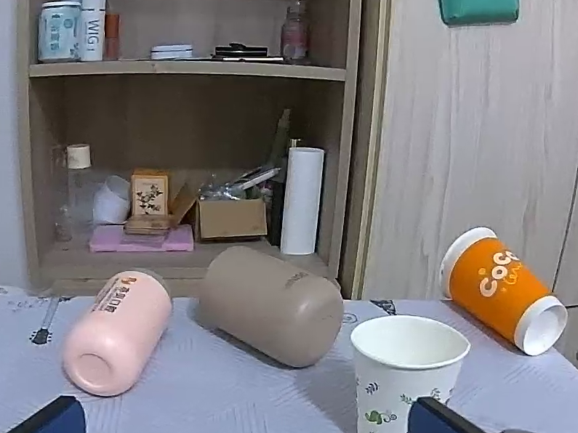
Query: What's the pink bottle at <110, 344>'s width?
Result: 56 mm.
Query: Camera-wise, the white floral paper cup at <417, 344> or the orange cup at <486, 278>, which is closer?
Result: The white floral paper cup.
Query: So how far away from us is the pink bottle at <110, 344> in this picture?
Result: 358 mm.
